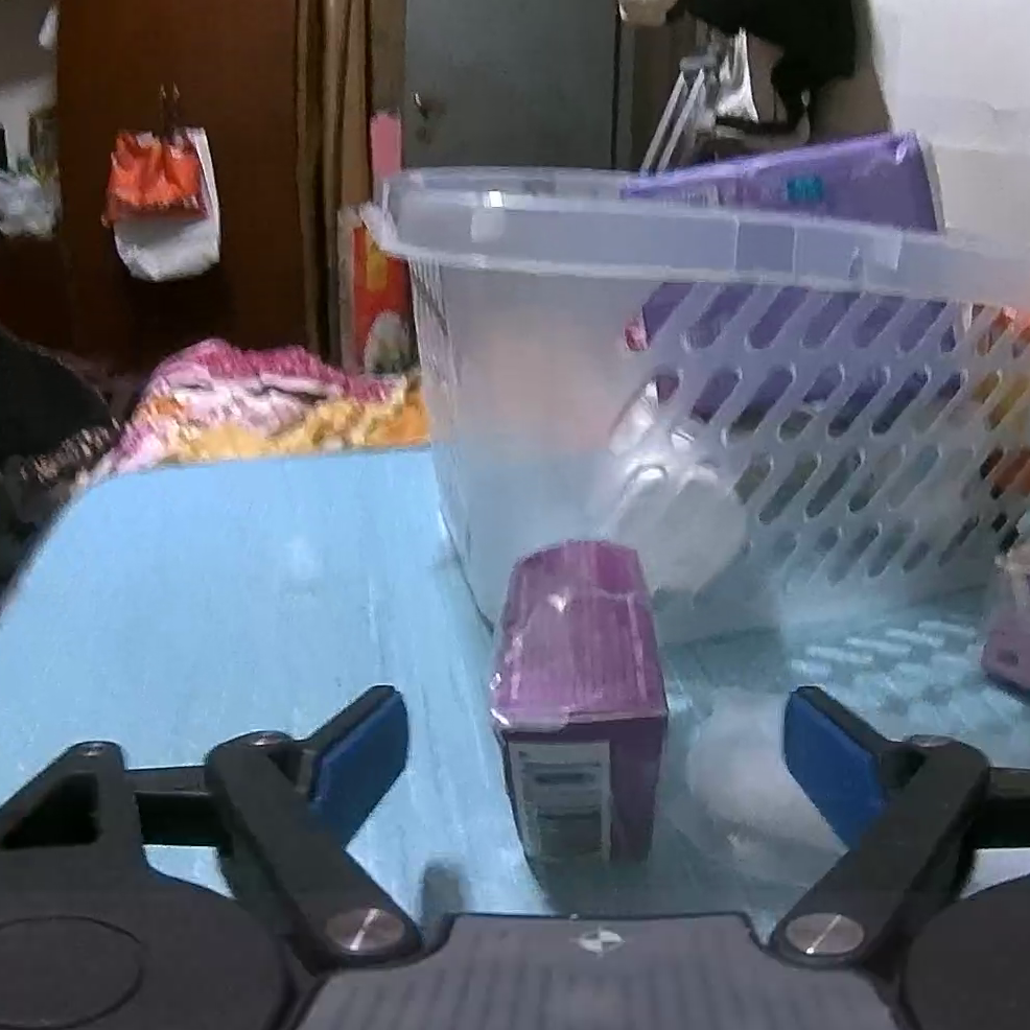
Operator: How wide is the purple tissue pack located at (578, 697) from the gripper's point of view? Roughly is fine.
Robot: 3 cm.
Operator: The purple tissue pack located at (578, 697) length? Roughly is fine.
Robot: 7 cm.
Operator: depth from camera for the purple tissue pack located at (578, 697)
Roughly is fine.
Robot: 13 cm.
